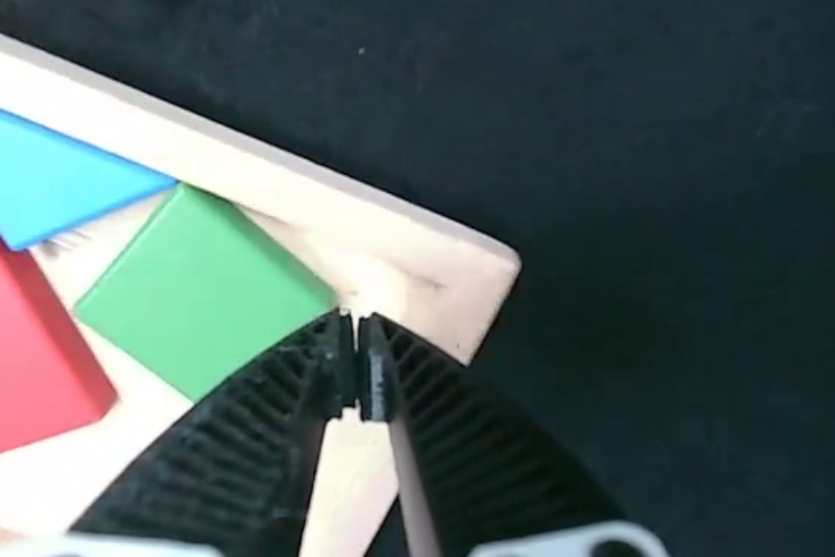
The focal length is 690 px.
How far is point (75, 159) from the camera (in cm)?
12.4
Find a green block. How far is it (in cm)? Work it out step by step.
Pixel: (203, 292)
Edges: (151, 369), (266, 233)
Apparent size = √((266 - 151)² + (369 - 233)²) = 178 px
Physical size ≈ 3.7 cm
Distance from the camera = focal length · physical size / apparent size = 690 · 3.7 / 178 = 14.3 cm
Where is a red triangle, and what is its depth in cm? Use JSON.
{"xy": [12, 379], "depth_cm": 14.0}
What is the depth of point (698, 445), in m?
0.151
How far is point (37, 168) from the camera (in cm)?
12.4
